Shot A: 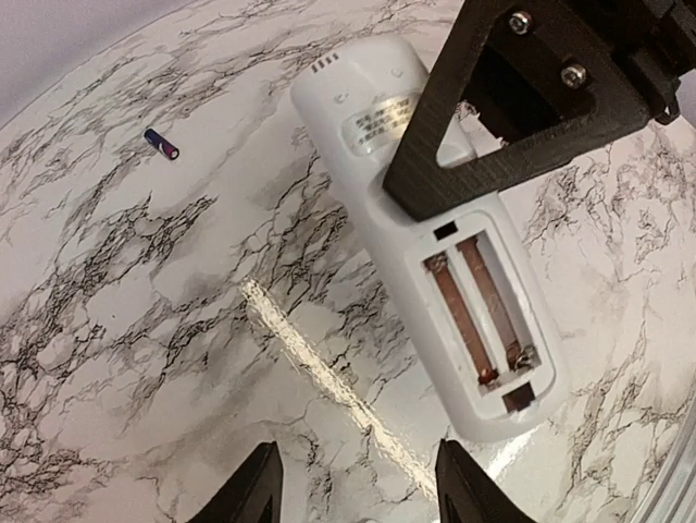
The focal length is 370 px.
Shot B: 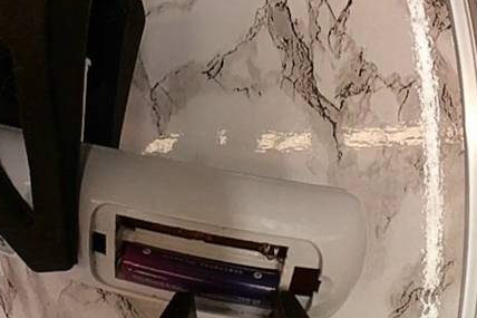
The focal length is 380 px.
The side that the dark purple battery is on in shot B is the left.
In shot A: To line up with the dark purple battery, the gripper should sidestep left.
